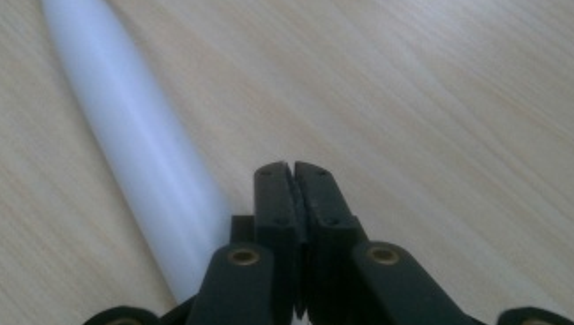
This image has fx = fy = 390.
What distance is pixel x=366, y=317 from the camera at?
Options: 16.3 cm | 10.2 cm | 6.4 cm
6.4 cm
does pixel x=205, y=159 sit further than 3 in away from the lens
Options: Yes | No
Yes
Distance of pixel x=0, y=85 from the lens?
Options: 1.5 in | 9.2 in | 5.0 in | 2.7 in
5.0 in
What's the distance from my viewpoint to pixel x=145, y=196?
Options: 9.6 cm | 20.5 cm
9.6 cm
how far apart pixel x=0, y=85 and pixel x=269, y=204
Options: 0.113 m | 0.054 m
0.113 m
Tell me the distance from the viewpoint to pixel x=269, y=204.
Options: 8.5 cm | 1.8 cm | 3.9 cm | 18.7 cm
8.5 cm
